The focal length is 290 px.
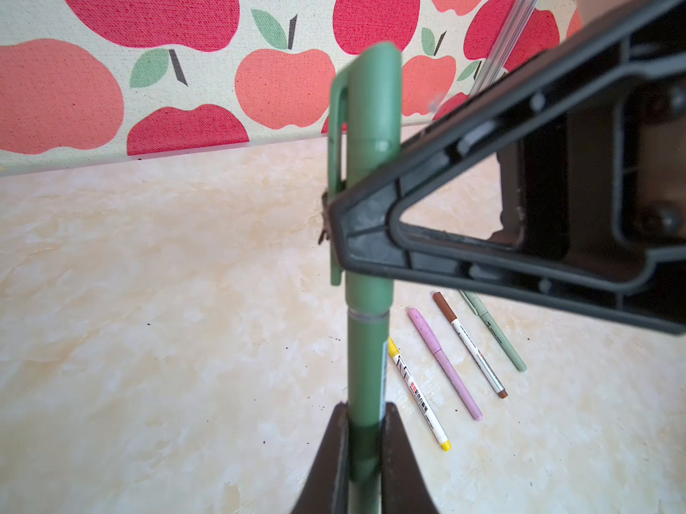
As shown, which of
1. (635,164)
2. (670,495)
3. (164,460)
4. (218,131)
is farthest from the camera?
(218,131)

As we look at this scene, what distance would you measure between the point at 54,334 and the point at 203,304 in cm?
12.7

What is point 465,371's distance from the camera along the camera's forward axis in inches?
13.79

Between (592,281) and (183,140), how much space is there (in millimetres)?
577

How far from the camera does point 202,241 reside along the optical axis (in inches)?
15.34

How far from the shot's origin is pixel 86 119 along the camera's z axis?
1.382ft

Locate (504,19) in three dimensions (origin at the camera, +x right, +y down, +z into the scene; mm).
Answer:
(383, -523, 640)

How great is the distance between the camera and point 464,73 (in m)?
0.699

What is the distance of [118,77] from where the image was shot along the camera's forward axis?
0.406 meters

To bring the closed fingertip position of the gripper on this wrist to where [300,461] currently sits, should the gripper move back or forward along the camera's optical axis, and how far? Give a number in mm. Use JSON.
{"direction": "forward", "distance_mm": 179}

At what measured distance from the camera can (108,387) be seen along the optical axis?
11.12 inches

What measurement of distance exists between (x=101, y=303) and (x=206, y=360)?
0.414 feet

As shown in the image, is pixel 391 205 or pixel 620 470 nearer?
pixel 391 205

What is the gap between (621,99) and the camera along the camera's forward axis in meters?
0.053

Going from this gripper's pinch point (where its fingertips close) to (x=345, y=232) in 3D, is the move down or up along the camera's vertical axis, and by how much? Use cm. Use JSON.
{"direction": "up", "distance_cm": 5.4}

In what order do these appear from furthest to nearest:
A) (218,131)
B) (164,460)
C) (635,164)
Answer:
(218,131) → (164,460) → (635,164)

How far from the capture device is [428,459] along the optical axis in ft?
0.954

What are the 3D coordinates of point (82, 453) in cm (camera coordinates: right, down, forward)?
(-21.1, 15.0, 25.5)

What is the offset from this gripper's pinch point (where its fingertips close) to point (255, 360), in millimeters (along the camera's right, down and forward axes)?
(-98, 54, 222)

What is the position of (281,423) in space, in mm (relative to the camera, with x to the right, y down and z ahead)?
(-58, 151, 289)

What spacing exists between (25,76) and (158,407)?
0.398 meters

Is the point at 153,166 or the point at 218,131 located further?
the point at 218,131

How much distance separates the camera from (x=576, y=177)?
6.5 cm

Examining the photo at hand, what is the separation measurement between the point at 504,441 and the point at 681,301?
33.5cm

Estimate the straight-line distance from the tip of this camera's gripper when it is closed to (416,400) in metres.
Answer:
0.260

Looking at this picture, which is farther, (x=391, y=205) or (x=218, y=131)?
(x=218, y=131)

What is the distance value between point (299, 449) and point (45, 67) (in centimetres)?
50.3
